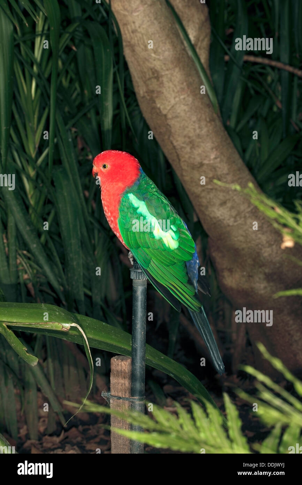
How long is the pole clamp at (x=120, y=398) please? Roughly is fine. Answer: close to 7 centimeters
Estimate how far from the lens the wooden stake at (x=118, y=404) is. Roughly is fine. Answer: Somewhere near 112 centimeters.
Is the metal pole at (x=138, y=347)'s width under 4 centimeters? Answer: Yes.
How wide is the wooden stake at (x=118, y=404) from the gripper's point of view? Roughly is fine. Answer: It measures about 3 centimeters.
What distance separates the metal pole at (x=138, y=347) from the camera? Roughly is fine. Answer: The depth is 104 centimeters.
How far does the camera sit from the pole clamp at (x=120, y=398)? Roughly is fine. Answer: Close to 111 centimeters.
